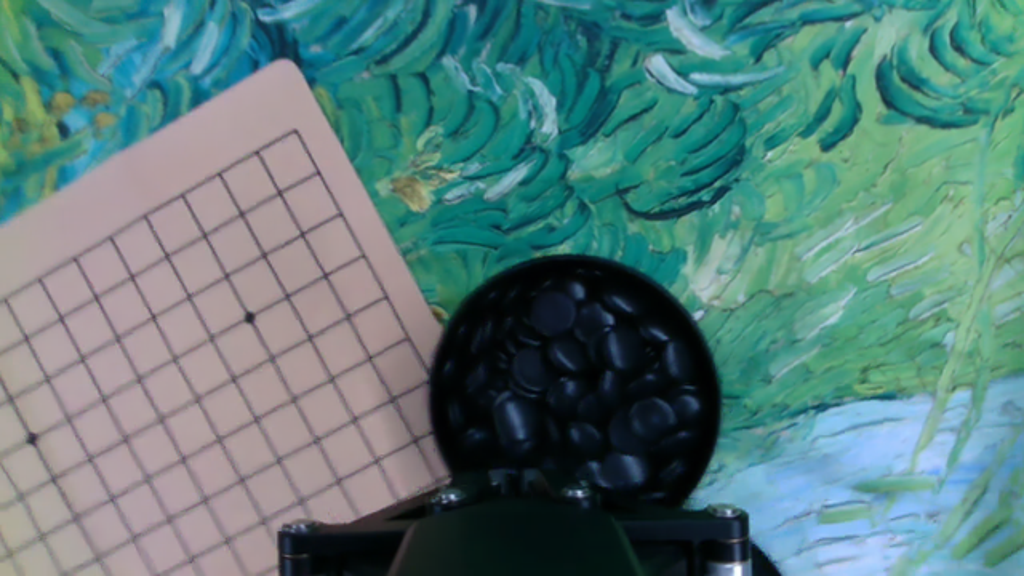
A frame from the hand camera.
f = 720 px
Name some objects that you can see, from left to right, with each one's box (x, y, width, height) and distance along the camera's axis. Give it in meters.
- black bowl: [430, 256, 292, 250], 0.326 m
- black go stone: [493, 392, 48, 56], 0.331 m
- black go stone: [512, 347, 45, 47], 0.329 m
- black go stone: [531, 291, 45, 47], 0.329 m
- black go stone: [547, 336, 42, 37], 0.326 m
- black go stone: [547, 378, 40, 41], 0.327 m
- black go stone: [566, 422, 39, 37], 0.328 m
- black go stone: [573, 302, 43, 40], 0.327 m
- black go stone: [578, 394, 32, 32], 0.325 m
- black go stone: [597, 371, 27, 37], 0.320 m
- black go stone: [600, 326, 45, 47], 0.320 m
- black go stone: [602, 453, 48, 38], 0.327 m
- black go stone: [603, 286, 40, 29], 0.324 m
- black go stone: [608, 408, 40, 46], 0.324 m
- black go stone: [624, 373, 42, 29], 0.319 m
- black go stone: [629, 397, 48, 45], 0.320 m
- black go stone: [638, 318, 36, 26], 0.320 m
- black go stone: [654, 430, 44, 28], 0.318 m
- black go stone: [662, 341, 31, 41], 0.318 m
- black go stone: [667, 387, 35, 37], 0.318 m

